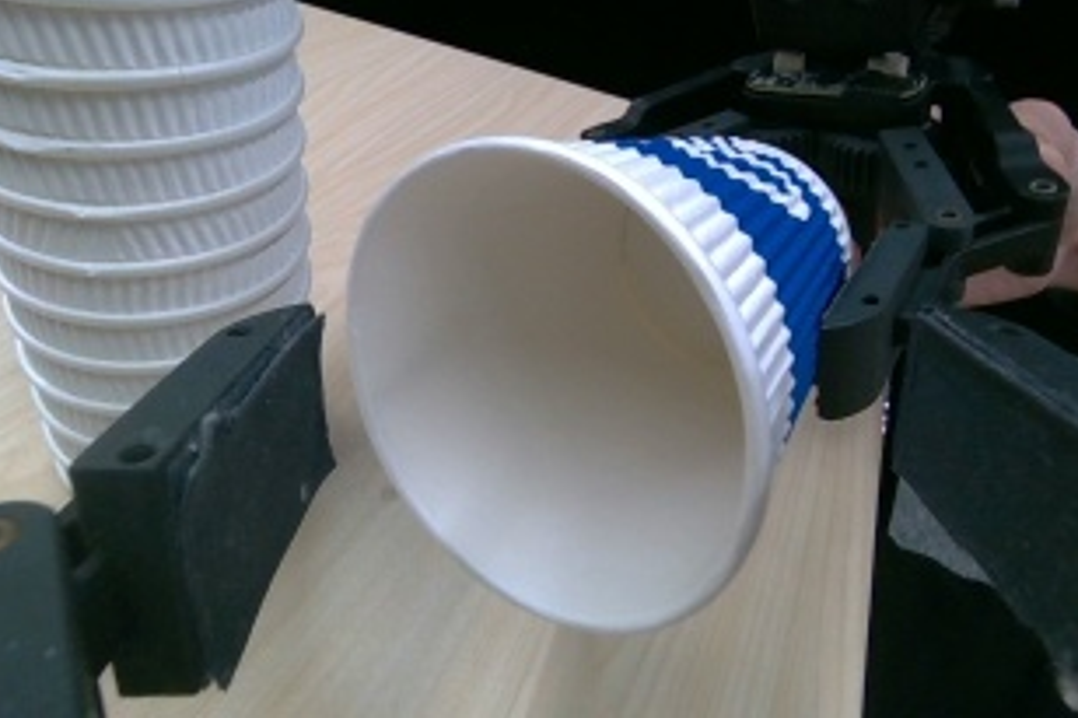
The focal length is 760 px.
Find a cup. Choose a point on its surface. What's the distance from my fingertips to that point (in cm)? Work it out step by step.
Where the fingertips would meet: pixel (604, 348), depth ≈ 11.4 cm
Cup: pixel (593, 281), depth ≈ 16.1 cm
Forward = object depth - fingertip depth = 16.1 - 11.4 = 4.7 cm
Right of the fingertips ≈ 0.2 cm
Down from the fingertips ≈ -1.1 cm
Distance = sqrt(forward^2 + right^2 + down^2) = sqrt(4.7^2 + 0.2^2 + (-1.1)^2) = 4.8 cm
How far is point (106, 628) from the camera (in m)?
0.065
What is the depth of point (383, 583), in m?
0.219
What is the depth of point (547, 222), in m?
0.147
